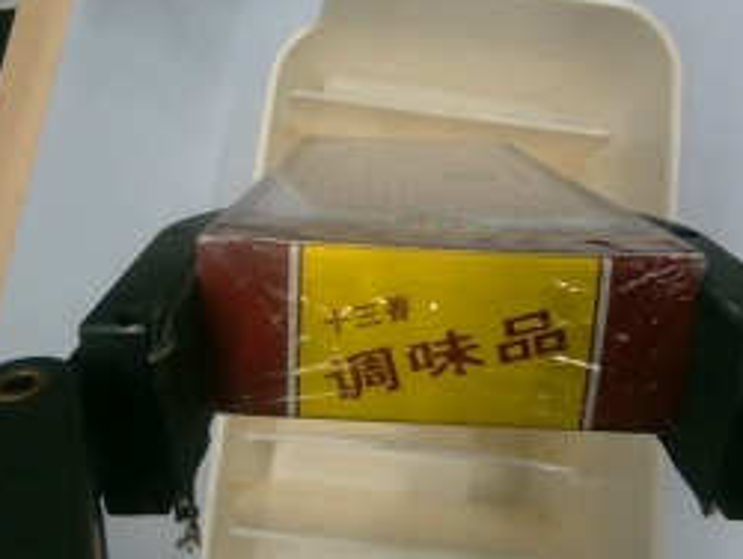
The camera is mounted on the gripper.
(1) Would a 3 cm gap between the fingers be wide enough for the yellow end label? Reply YES or NO.
Solution: YES
(2) the spot where the yellow end label at <444, 334> is: what camera-relative move (left/right, up/down, forward/back) gets the red-and-yellow shrink-wrapped box at <435, 289> there?
Solution: right: 0.1 cm; down: 0.5 cm; forward: 0.1 cm
